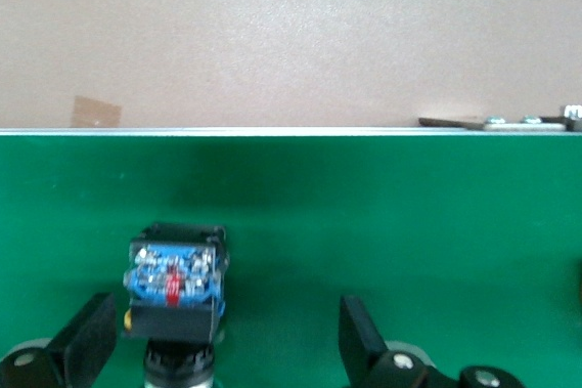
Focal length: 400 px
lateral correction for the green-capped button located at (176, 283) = Left
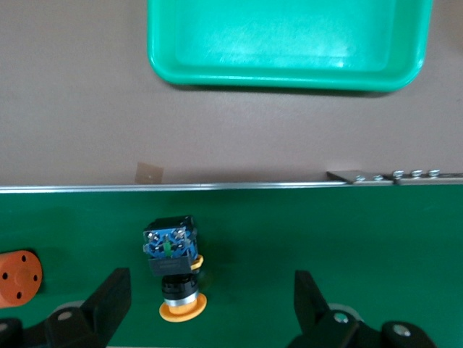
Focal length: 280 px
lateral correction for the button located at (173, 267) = Left
